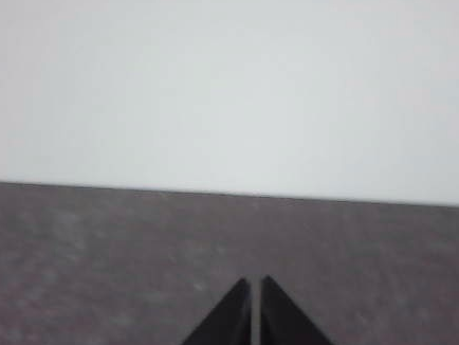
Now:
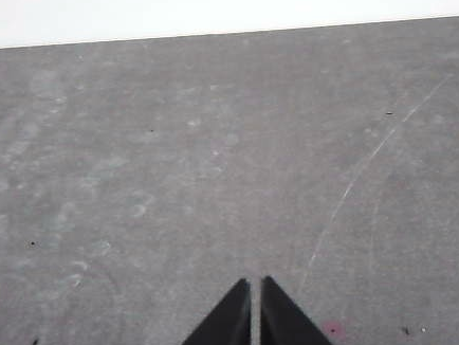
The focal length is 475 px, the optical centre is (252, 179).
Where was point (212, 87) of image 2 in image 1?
[220, 250]
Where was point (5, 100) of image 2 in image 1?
[30, 239]
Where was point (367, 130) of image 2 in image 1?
[360, 318]
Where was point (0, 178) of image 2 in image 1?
[15, 326]
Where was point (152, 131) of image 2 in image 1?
[162, 292]
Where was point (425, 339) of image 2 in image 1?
out of view
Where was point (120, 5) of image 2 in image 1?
[148, 161]
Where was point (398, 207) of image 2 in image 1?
out of view
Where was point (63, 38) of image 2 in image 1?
[92, 181]
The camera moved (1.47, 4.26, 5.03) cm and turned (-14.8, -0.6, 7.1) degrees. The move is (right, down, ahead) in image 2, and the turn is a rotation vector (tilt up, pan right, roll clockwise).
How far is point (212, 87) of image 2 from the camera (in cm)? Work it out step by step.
Match in image 1: (220, 250)
Lens distortion: small
Without the rotation = (220, 250) rotated by (14.8, 0.6, -7.1) degrees = (227, 130)
Shift in y = 130 - 87 = 43 px
Pixels from centre = 130 - 179 = -49 px
Depth = (focal length · move down - pixels from centre · move ahead) / shift = (475 · 4.26 - (-49) · 5.03) / 43 = (2023.5 - (-246.47)) / 43 = 2269.97 / 43 = 52.8 cm
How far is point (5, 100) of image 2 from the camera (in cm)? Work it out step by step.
Match in image 1: (30, 239)
Lens distortion: small
Without the rotation = (30, 239) rotated by (14.8, 0.6, -7.1) degrees = (39, 142)
Shift in y = 142 - 100 = 42 px
Pixels from centre = 142 - 179 = -37 px
Depth = (focal length · move down - pixels from centre · move ahead) / shift = (475 · 4.26 - (-37) · 5.03) / 42 = (2023.5 - (-186.11)) / 42 = 2209.61 / 42 = 52.6 cm
